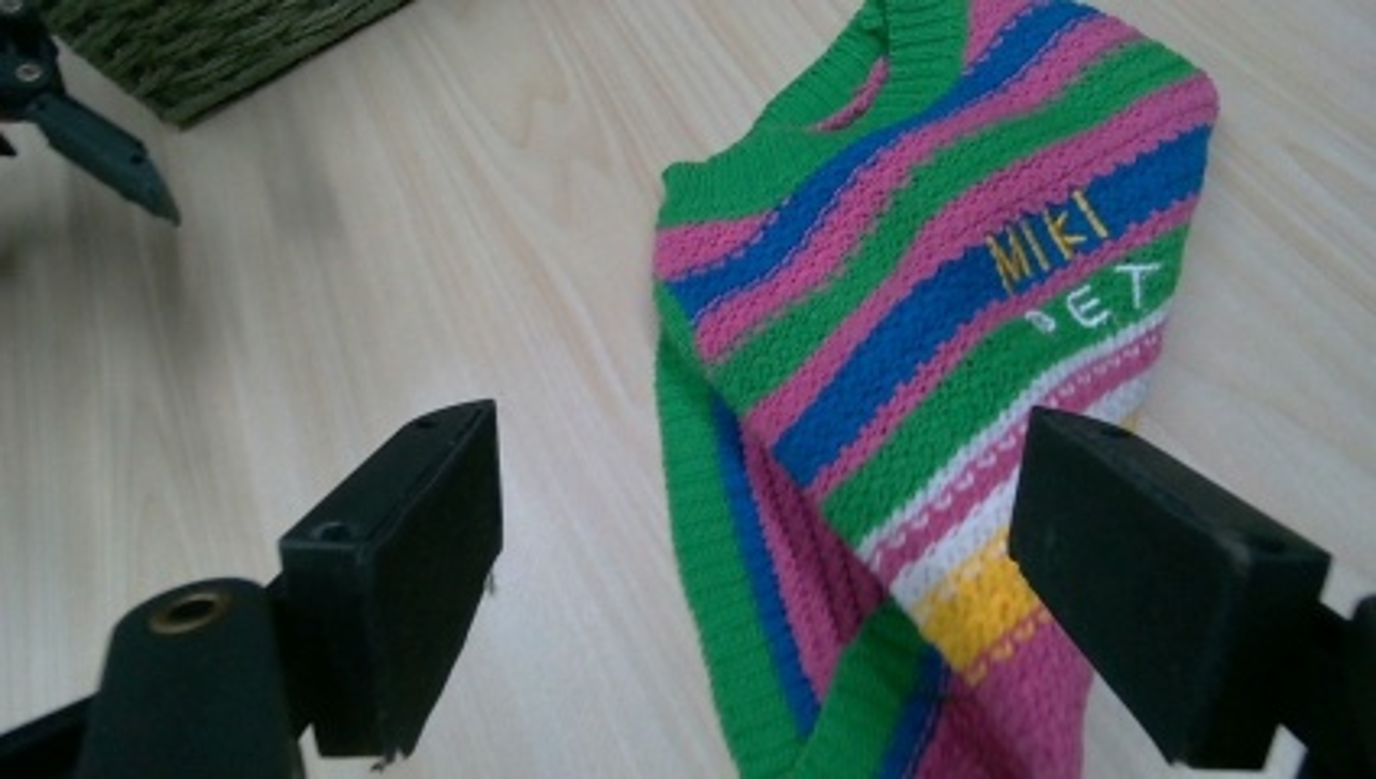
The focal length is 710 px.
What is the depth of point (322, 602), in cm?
6.2
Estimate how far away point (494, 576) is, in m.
0.199
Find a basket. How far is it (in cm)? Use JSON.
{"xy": [196, 50], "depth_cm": 28.1}
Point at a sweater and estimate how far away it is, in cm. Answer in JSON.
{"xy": [926, 326], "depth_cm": 16.4}
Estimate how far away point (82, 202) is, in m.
0.304
